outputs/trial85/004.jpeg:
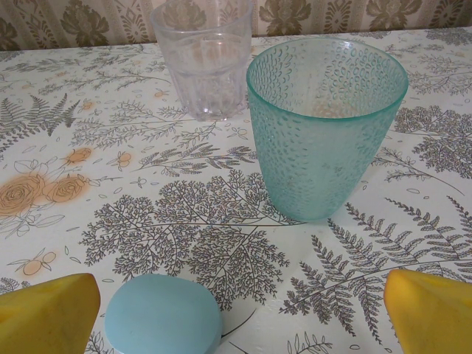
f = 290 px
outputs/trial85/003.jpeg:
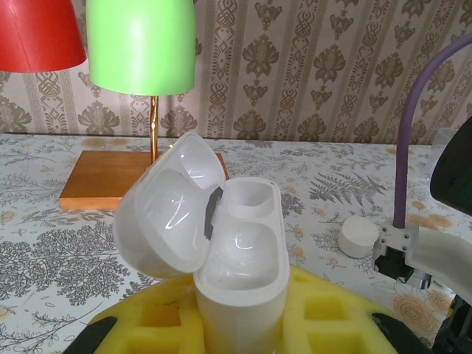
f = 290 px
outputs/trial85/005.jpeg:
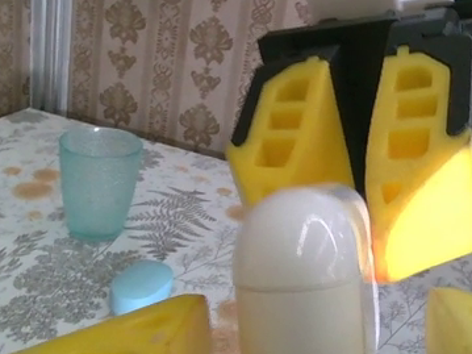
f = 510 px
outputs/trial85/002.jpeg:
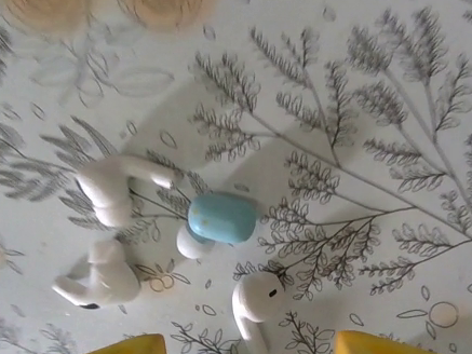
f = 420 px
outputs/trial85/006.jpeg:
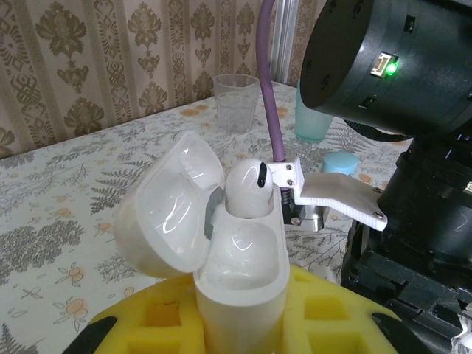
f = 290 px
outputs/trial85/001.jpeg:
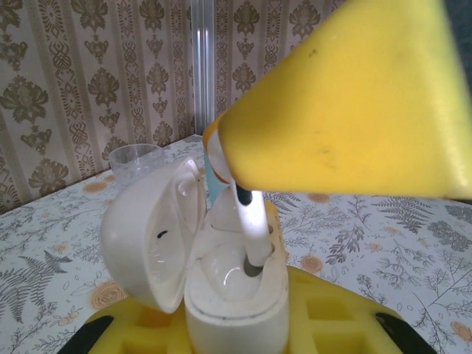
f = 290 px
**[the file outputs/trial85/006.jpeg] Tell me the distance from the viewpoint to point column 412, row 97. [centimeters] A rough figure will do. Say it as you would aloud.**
eleven centimetres

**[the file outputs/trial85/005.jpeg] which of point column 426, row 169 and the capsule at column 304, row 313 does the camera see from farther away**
point column 426, row 169

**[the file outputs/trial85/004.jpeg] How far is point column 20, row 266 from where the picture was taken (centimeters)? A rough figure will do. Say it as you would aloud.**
nineteen centimetres

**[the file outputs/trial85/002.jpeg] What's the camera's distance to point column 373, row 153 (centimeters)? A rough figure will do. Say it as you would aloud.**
thirteen centimetres

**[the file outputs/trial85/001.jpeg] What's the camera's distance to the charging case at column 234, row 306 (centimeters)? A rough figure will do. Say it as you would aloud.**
five centimetres

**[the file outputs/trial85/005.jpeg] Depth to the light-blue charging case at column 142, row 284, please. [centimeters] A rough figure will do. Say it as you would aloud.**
forty-five centimetres

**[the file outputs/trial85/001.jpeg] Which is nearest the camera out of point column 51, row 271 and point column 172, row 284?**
point column 172, row 284

